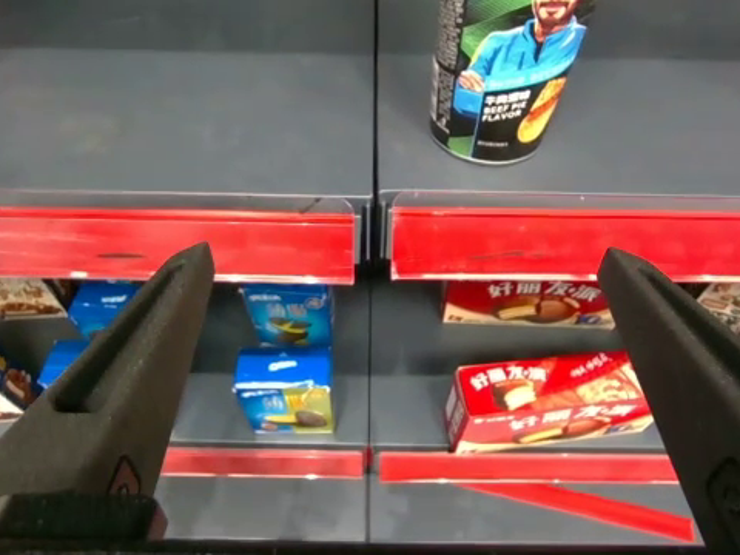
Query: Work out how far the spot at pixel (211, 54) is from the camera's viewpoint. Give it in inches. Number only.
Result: 13.6
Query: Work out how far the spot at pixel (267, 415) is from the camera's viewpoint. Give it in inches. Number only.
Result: 21.0
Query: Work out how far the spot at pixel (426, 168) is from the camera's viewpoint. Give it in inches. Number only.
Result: 11.2
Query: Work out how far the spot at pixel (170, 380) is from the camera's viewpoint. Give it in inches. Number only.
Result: 3.7
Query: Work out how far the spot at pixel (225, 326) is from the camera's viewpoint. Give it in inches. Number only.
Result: 25.4
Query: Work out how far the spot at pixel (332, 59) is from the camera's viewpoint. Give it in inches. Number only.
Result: 13.6
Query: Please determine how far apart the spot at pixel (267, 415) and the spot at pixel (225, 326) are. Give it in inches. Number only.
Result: 6.3
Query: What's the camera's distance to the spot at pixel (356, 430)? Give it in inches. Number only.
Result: 23.2
